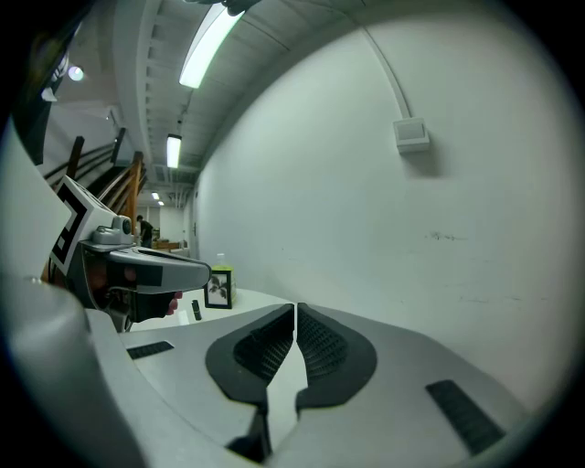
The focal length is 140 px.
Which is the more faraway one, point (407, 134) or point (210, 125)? point (210, 125)
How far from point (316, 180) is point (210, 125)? 2306 millimeters
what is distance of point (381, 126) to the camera 320 millimeters
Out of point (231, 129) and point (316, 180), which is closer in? point (316, 180)
